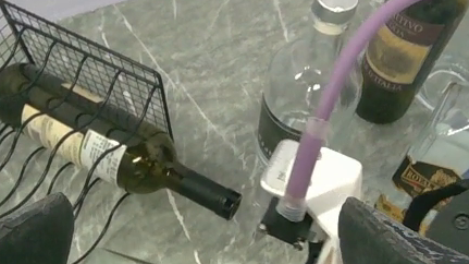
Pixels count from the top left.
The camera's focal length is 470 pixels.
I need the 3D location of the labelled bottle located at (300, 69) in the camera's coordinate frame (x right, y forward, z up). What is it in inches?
(2.7, 16.3, 2.7)
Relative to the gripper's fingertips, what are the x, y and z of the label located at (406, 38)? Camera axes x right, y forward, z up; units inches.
(7.2, 11.9, 4.8)
